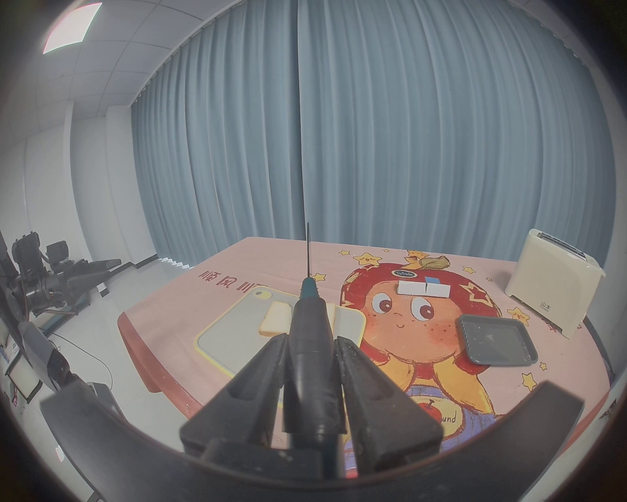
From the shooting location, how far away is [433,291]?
30.9 cm

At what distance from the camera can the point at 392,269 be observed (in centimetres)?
43.2

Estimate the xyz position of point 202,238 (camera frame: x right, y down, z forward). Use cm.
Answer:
(-123.2, -13.8, 169.1)

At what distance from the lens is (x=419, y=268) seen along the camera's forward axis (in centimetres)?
42.0

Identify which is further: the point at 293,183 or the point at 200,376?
the point at 293,183

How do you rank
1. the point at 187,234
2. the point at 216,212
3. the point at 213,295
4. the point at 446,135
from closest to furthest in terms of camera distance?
the point at 213,295 → the point at 446,135 → the point at 216,212 → the point at 187,234

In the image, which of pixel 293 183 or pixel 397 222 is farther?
pixel 293 183

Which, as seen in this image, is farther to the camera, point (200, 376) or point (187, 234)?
point (187, 234)

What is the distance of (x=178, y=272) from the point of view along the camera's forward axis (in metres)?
2.026

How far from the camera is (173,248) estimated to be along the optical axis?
6.798 feet

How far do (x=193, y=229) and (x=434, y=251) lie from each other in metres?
2.268

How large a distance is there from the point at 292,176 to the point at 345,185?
34.2 centimetres

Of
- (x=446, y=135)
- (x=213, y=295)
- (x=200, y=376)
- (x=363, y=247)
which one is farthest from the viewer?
(x=446, y=135)

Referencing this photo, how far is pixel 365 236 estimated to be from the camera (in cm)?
107.1

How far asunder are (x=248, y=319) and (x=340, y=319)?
168mm

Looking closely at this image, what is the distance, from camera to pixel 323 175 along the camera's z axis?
1.005 metres

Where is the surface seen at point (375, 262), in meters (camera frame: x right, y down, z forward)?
(0.177, 0.034, 0.471)

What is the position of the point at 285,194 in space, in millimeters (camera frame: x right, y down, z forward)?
(-189, -388, 1123)

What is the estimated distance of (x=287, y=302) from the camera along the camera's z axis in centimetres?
33.7

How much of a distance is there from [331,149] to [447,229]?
847 millimetres

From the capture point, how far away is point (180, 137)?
1251 millimetres

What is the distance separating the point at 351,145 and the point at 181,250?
242.6cm

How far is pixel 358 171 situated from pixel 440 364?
3.303 feet
